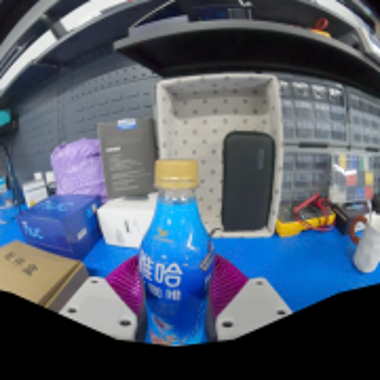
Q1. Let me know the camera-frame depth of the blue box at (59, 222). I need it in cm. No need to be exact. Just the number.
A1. 29

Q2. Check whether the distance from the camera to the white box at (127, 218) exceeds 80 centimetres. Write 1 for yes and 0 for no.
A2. 0

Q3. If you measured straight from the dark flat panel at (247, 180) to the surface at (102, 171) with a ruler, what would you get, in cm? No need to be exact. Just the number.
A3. 37

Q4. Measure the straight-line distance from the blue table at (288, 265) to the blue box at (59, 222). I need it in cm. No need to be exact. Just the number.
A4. 44

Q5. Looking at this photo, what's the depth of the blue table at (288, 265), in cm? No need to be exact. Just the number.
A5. 29

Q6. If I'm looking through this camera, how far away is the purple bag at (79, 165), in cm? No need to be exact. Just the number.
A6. 45

